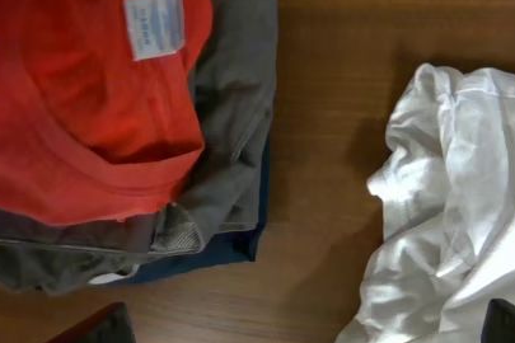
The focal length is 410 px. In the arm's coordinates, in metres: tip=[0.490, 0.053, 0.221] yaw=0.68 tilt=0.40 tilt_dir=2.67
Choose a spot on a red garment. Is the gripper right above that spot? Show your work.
Red garment: at (51, 127)
Spot straight below the gripper: (359, 193)
Gap right in the picture: about -0.177 m
Gap up in the picture: about 0.047 m
Picture right, in the arm's axes = (cos(yaw), sin(yaw)) = (cos(0.68), sin(0.68)) = (0.778, 0.629)
Picture up, in the arm's axes = (-sin(yaw), cos(yaw)) = (-0.629, 0.778)
Move = gap right * picture right + gap up * picture up = -0.177 * (0.778, 0.629) + 0.047 * (-0.629, 0.778) = (-0.167, -0.075) m
Goal = tip + move = (0.490, 0.053) + (-0.167, -0.075) = (0.323, -0.022) m
Length of the move = sqrt((-0.167)^2 + (-0.075)^2) = 0.183 m
Lined up (within 0.02 m)? 0.183 >= 0.02, so no
